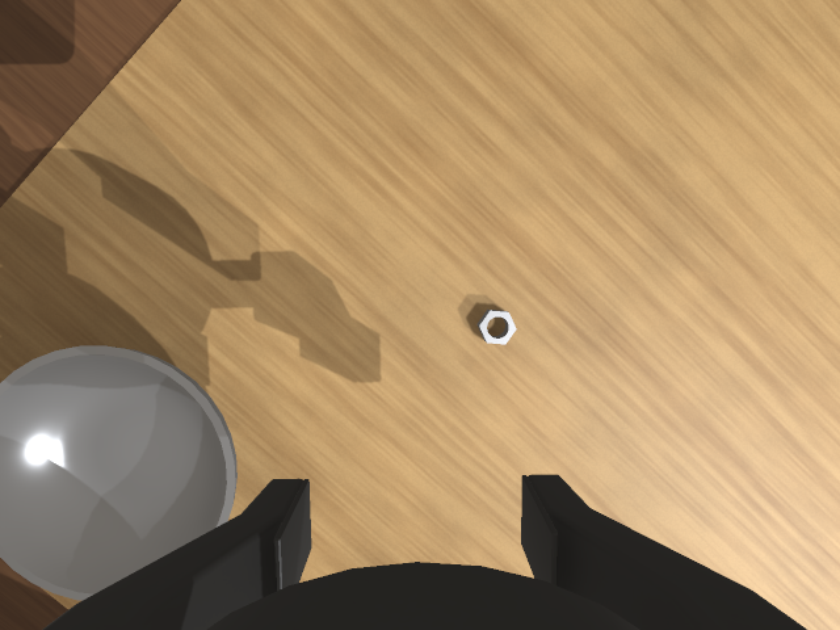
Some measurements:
What is the two-direction offset between the gripper axis and the nut in inches?
right 1.4 inches / up 1.5 inches
How big a vertical shift, in the gripper's frame, aims the gripper at the point at (730, 348) in inches?
up 1.2 inches
Figure out the distance from the fingertips to the bowl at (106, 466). (in inches)
5.5 inches
Is the point at (55, 62) sitting left or right of the fingertips?
left
displacement to the point at (179, 108), fingertip origin, gripper axes
(in inches)
left 3.6 inches / up 4.9 inches / forward 2.9 inches
How far does the arm still need to advance before the fingertips are even with the nut in inches?
2.7 inches
How far left/right must the TCP travel to sit in line with the point at (730, 348) in inches?
right 5.1 inches
